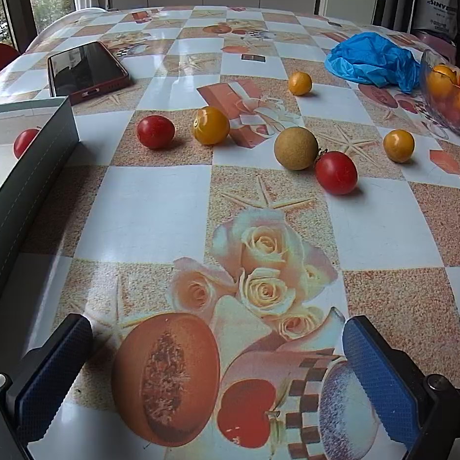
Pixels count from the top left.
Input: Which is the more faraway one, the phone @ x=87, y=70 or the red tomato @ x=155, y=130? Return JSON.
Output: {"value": "phone"}
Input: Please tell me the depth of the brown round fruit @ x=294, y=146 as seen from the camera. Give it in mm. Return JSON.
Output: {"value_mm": 153}
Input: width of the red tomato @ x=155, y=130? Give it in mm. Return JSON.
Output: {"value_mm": 23}
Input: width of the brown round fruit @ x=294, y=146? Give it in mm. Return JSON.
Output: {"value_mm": 24}
